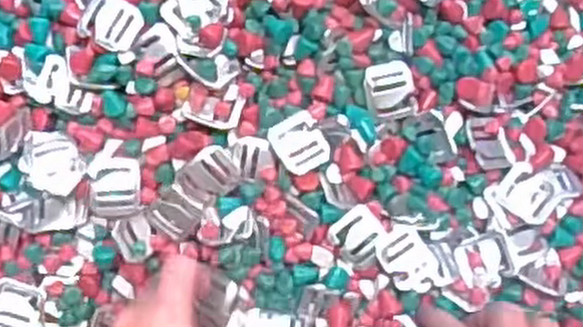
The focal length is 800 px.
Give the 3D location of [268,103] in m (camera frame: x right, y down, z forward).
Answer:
(-0.014, -0.037, 0.497)

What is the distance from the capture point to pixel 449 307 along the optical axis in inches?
19.53

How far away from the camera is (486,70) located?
502 mm

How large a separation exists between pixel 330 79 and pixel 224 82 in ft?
0.214

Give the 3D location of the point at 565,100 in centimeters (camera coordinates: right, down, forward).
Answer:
(18.3, -4.2, 53.1)

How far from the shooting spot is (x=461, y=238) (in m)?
0.510

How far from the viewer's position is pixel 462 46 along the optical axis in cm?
49.9

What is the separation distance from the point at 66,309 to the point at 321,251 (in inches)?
6.48

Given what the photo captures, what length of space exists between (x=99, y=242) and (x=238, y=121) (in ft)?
0.379

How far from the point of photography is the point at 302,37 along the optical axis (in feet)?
1.602

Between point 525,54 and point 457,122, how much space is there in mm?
65

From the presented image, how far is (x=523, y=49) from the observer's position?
51.3 centimetres

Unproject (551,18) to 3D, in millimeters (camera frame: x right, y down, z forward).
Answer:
(173, -96, 526)

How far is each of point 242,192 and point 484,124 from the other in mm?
158

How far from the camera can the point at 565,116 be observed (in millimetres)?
518

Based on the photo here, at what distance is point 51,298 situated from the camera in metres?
0.505

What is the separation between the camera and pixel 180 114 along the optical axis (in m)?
0.491

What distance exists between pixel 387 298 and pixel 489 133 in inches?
4.78
